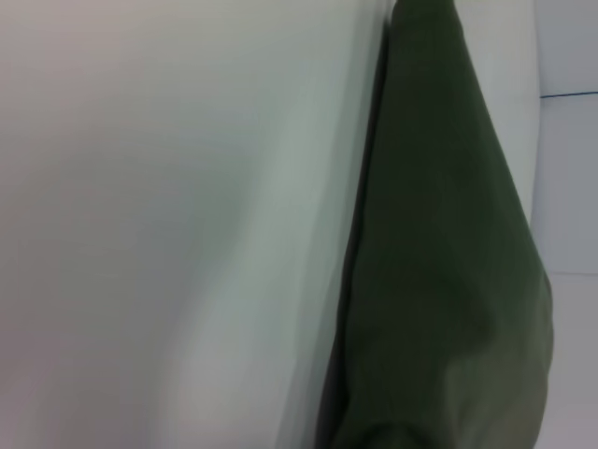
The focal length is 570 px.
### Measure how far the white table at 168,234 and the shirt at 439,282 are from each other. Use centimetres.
12.0

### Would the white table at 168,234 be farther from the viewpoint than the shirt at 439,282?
No.

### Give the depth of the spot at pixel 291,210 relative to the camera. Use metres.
0.184

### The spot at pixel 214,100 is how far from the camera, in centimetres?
14.6

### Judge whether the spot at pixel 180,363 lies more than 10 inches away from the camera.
No.

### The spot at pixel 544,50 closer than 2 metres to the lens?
Yes.

